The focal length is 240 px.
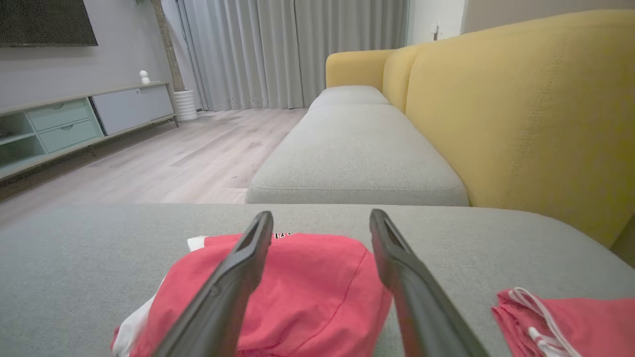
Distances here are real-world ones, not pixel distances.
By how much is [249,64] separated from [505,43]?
3537 mm

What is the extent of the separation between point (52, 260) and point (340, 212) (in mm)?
432

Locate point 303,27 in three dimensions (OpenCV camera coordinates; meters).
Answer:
(-0.182, -2.211, 3.105)

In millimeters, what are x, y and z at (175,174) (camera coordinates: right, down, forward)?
(-925, -155, 1581)

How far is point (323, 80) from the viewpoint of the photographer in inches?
133.14

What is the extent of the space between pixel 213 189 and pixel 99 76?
199.4 cm

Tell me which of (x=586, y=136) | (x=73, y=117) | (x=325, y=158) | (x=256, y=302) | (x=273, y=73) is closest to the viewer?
(x=256, y=302)

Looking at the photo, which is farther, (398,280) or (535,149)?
(535,149)

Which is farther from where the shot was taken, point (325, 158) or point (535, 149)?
point (325, 158)

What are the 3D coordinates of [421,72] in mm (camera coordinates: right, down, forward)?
(485, -591, 1127)

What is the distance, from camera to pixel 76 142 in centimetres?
173.9

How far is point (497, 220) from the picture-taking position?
38.3 cm

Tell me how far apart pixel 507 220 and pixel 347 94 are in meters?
1.76

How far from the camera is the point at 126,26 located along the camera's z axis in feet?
7.85

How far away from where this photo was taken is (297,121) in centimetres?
277.4

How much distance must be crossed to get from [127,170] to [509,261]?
2120 millimetres

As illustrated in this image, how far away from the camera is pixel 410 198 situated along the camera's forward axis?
21.86 inches

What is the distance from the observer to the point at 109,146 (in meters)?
2.28

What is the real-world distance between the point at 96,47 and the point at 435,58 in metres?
2.88

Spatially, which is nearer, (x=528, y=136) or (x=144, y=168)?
(x=528, y=136)

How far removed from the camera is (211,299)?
0.07 metres

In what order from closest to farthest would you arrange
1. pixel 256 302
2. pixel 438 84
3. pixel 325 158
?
1. pixel 256 302
2. pixel 325 158
3. pixel 438 84

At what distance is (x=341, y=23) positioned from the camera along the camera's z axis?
3.04 m
